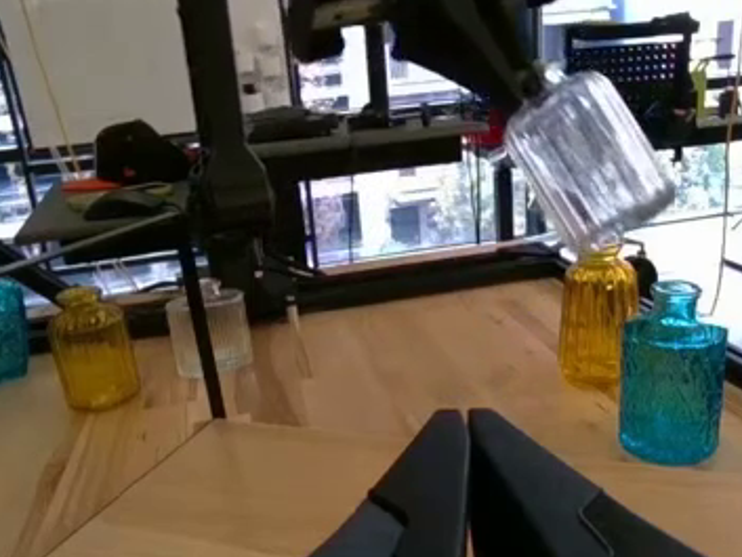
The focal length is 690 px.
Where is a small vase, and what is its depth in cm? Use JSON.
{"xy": [671, 343], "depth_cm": 41.8}
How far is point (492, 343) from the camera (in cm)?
64.2
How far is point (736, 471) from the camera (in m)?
0.421
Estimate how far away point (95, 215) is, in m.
1.069
